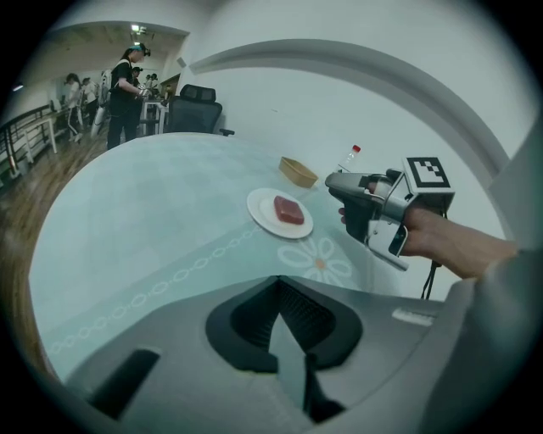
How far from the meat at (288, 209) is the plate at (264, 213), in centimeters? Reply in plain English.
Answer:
The plate at (264, 213) and the meat at (288, 209) sit about 5.0 cm from each other.
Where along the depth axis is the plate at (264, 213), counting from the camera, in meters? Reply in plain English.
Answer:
Seen from the camera, the plate at (264, 213) lies at a depth of 0.252 m.
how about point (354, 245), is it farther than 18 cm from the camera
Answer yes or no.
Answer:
Yes.
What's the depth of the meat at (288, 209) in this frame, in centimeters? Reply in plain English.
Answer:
The estimated depth of the meat at (288, 209) from the camera is 25.9 cm.
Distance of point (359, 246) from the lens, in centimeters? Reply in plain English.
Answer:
The depth of point (359, 246) is 31.9 cm.
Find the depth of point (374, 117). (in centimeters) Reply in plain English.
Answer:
The z-distance from the camera to point (374, 117) is 46.3 cm.
